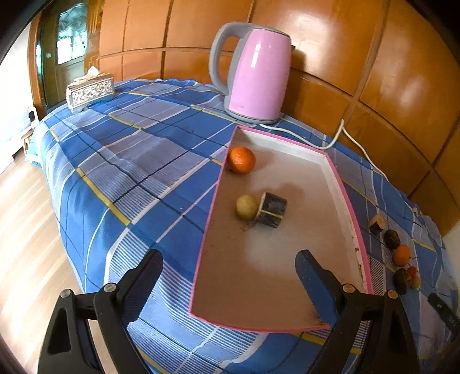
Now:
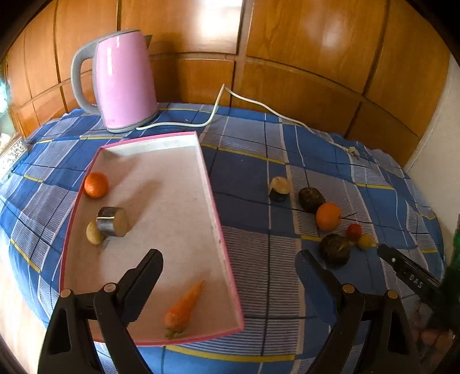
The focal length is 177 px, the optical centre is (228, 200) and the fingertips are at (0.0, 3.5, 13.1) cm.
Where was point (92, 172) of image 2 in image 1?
[241, 146]
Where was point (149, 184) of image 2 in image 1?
[290, 182]
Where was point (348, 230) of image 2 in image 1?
[409, 270]
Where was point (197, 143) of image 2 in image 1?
[330, 164]
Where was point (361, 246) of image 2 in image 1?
[413, 285]
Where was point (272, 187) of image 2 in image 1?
[375, 221]
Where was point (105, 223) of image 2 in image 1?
[277, 203]
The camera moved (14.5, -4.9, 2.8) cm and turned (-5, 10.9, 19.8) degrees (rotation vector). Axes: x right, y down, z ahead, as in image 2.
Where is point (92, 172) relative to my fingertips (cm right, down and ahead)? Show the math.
In image 1: (241, 146)
Lens distortion: too large to triangulate
Estimated depth ~ 22.1 cm
Right of the camera ~ -22.0 cm
Down from the camera ~ -4.5 cm
Offset = (right, down, depth) - fingertips = (-22.0, -4.5, 22.1) - (0.0, 3.5, 13.1) = (-22.0, -8.0, 9.0) cm
Is that point where the fingertips would close? no
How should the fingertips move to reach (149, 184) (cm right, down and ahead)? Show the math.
In image 1: (290, 182)
Lens distortion: too large to triangulate
Estimated depth ~ 24.2 cm
Right of the camera ~ -11.7 cm
Down from the camera ~ -2.4 cm
Offset = (right, down, depth) - fingertips = (-11.7, -2.4, 24.2) - (0.0, 3.5, 13.1) = (-11.7, -5.9, 11.1) cm
Is that point where the fingertips would close? no
